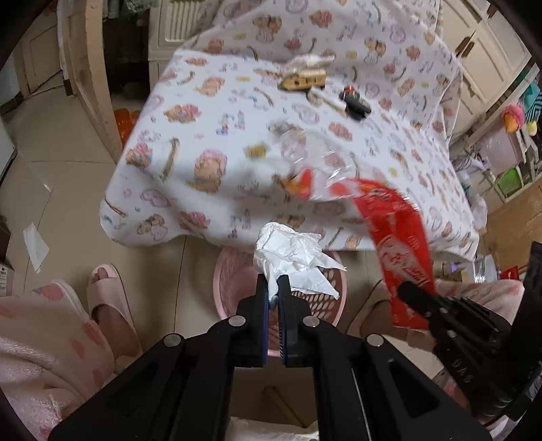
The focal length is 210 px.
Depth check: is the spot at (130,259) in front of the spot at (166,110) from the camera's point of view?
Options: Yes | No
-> No
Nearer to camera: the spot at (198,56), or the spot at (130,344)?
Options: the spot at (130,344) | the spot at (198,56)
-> the spot at (198,56)
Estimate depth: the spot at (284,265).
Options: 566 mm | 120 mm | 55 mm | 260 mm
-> 120 mm
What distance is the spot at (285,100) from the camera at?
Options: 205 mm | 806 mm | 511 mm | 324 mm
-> 205 mm
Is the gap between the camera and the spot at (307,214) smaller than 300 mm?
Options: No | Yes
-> Yes
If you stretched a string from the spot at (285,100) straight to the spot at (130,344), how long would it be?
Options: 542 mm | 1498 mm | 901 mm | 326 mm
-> 542 mm
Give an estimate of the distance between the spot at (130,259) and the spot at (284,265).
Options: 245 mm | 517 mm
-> 517 mm
